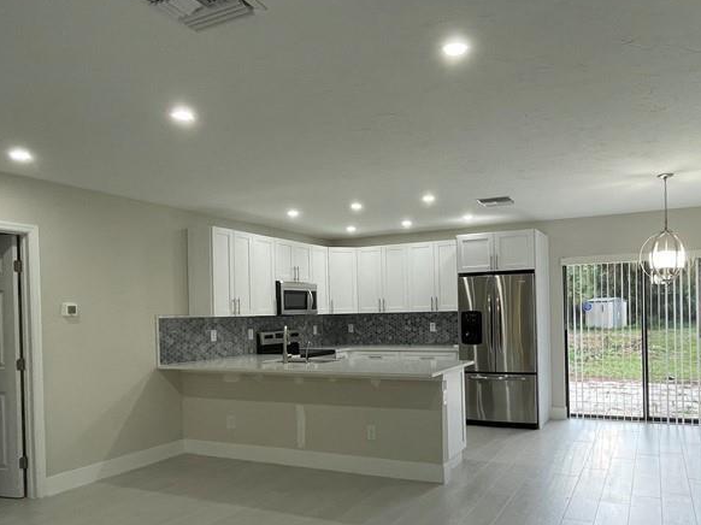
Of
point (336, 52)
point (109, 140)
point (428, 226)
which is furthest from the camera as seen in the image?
point (428, 226)

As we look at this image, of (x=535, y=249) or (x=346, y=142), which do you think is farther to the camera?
(x=535, y=249)

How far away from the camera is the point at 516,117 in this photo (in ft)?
10.9

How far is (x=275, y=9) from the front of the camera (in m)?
2.20

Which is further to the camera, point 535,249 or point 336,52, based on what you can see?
point 535,249

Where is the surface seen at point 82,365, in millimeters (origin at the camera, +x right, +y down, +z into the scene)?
(-2318, 926, 5039)

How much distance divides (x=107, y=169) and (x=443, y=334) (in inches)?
188

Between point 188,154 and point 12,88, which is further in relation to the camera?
point 188,154

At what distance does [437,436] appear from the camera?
4528 millimetres

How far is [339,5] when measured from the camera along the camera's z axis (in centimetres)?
216

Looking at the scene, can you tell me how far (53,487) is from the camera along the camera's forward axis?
4698 millimetres

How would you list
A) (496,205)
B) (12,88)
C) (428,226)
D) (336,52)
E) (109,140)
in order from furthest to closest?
(428,226) → (496,205) → (109,140) → (12,88) → (336,52)

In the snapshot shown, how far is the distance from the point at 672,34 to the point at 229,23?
5.92 feet

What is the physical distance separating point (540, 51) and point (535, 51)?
2cm

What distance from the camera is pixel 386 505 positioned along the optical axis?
397 centimetres

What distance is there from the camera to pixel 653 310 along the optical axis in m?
6.30

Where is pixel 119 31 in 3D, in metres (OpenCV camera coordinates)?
(-0.90, -0.90, 2.40)

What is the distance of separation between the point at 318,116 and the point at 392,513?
2697 millimetres

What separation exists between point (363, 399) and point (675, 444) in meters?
3.24

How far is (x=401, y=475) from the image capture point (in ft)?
15.2

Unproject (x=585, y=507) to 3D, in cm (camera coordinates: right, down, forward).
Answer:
(168, 174, 366)

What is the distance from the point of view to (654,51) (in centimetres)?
245

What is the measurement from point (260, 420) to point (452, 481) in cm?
201
